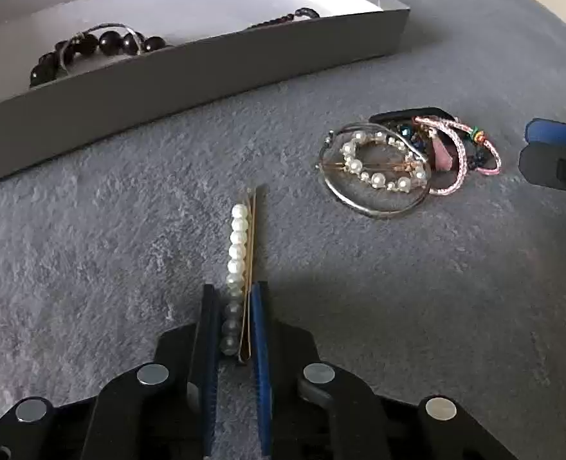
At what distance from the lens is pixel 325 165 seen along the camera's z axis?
0.167 metres

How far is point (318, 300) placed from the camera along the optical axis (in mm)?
127

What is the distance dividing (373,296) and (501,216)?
8.7 cm

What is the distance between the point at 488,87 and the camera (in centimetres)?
26.2

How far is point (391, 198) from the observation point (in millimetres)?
161

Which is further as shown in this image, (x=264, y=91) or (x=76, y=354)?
(x=264, y=91)

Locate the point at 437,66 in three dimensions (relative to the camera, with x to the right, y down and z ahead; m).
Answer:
(0.119, -0.119, 0.264)

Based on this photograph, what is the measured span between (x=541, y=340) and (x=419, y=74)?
0.192 meters

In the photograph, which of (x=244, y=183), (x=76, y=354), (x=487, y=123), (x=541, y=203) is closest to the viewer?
(x=76, y=354)

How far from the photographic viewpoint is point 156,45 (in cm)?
18.9

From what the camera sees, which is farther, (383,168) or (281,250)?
(383,168)

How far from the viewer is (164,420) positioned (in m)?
0.070

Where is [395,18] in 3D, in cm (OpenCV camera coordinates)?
(7.8, -13.7, 22.8)

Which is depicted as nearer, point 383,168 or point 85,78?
point 85,78

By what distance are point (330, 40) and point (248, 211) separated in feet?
0.403

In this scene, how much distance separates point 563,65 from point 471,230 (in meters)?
0.406

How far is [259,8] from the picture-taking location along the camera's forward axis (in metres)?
0.268

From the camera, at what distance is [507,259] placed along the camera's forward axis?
152mm

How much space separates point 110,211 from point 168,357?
69 mm

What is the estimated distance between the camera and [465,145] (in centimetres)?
17.4

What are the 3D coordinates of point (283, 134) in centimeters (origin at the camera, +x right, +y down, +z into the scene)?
(0.1, -4.3, 17.7)

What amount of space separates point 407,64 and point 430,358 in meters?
0.211

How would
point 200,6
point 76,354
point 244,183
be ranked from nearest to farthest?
point 76,354
point 244,183
point 200,6
